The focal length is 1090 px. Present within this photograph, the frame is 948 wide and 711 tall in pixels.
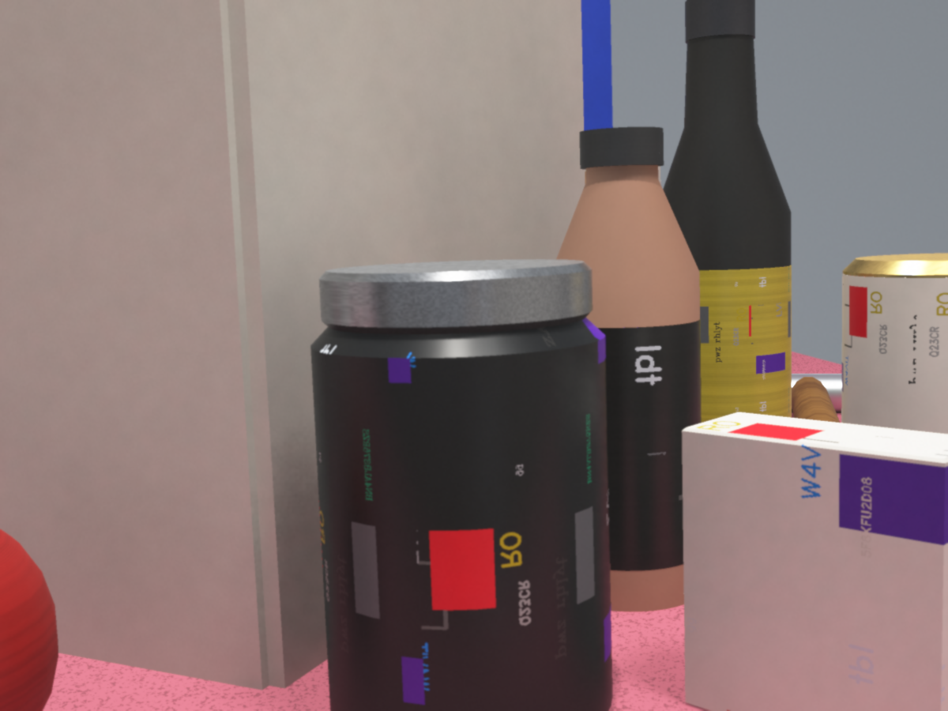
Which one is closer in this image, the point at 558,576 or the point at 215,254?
the point at 558,576

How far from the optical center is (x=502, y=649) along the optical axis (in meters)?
0.269

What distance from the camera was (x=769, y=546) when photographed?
28.9 cm

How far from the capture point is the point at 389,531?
0.269 m

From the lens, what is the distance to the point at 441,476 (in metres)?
0.263

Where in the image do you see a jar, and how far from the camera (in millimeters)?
(464, 487), 263 millimeters

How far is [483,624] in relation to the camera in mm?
267

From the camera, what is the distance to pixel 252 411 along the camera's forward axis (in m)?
0.326

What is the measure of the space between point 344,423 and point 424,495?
0.092 ft

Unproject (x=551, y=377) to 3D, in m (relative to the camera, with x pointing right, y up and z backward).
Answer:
(0.019, -0.005, -0.267)

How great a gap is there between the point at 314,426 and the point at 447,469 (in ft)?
0.308

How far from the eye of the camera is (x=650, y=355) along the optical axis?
377 millimetres

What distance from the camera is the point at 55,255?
34.6 cm

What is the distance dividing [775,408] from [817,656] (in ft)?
0.668

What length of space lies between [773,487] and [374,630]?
0.359ft

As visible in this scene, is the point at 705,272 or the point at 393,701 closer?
the point at 393,701

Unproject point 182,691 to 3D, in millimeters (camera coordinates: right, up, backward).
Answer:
(-89, -103, -334)

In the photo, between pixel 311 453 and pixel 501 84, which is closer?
pixel 311 453
